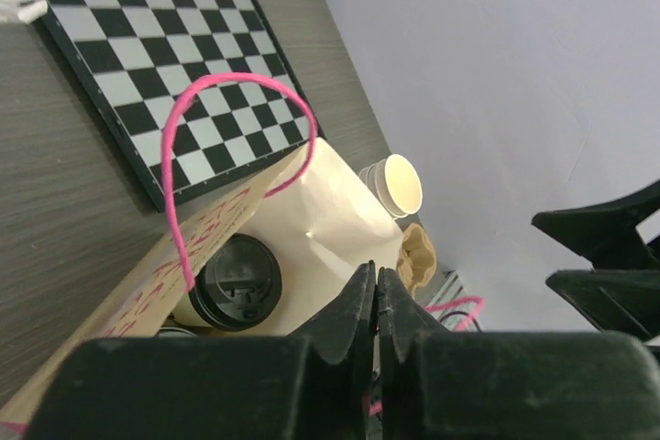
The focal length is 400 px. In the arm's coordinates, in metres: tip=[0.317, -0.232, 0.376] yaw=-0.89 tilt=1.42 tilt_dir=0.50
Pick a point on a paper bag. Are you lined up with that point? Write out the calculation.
Paper bag: pixel (323, 224)
Going straight down, the gripper lands at: (80, 355)
Offset right in the image ≈ 0.093 m
Offset up in the image ≈ 0.099 m
Image right, in the arm's axes = (cos(yaw), sin(yaw)) = (cos(-0.89), sin(-0.89)) = (0.629, -0.777)
Image up, in the arm's axes = (-sin(yaw), cos(yaw)) = (0.777, 0.629)
Move = offset right × image right + offset up × image up = 0.093 × (0.629, -0.777) + 0.099 × (0.777, 0.629) = (0.135, -0.010) m
Goal = tip + move = (0.317, -0.232) + (0.135, -0.010) = (0.452, -0.242) m
Length of the move = √(0.135² + (-0.010)²) = 0.135 m
Lined up (within 0.02 m)? 0.135 ≥ 0.02, so no
